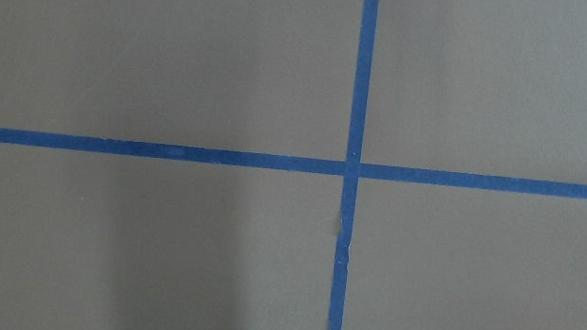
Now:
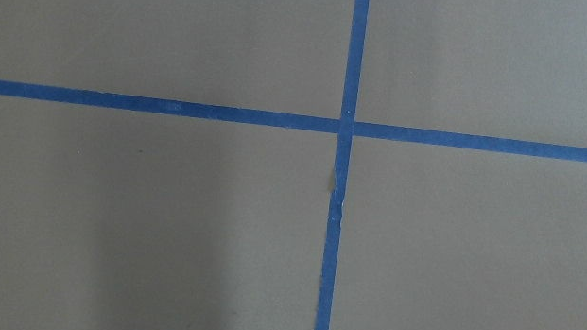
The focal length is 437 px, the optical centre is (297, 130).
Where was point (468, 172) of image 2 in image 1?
[478, 213]
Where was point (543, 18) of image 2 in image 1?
[557, 52]
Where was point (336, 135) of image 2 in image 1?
[341, 177]
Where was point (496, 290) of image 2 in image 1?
out of view
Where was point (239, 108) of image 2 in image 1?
[242, 151]
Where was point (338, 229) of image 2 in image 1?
[345, 272]
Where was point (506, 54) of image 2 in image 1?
[517, 91]
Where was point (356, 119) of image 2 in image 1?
[362, 161]
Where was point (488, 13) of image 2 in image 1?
[498, 49]
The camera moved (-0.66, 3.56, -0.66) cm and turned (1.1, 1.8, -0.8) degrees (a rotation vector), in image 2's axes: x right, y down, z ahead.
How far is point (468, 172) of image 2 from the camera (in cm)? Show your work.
In image 1: (478, 213)
Lens distortion: small
Without the rotation = (478, 213) rotated by (-1.1, -1.8, 0.8) degrees = (462, 223)
Shift in y = 223 - 172 = 51 px
Pixels from centre = 223 - 130 = 93 px
Depth = (focal length * move down - pixels from centre * move ahead) / shift = (437 * 3.56 - 93 * (-0.66)) / 51 = (1555.72 - (-61.38)) / 51 = 1617.1 / 51 = 31.7 cm
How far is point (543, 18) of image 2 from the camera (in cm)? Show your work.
In image 1: (557, 52)
Lens distortion: small
Without the rotation = (557, 52) rotated by (-1.1, -1.8, 0.8) degrees = (539, 65)
Shift in y = 65 - 18 = 47 px
Pixels from centre = 65 - 130 = -65 px
Depth = (focal length * move down - pixels from centre * move ahead) / shift = (437 * 3.56 - (-65) * (-0.66)) / 47 = (1555.72 - 42.9) / 47 = 1512.82 / 47 = 32.2 cm
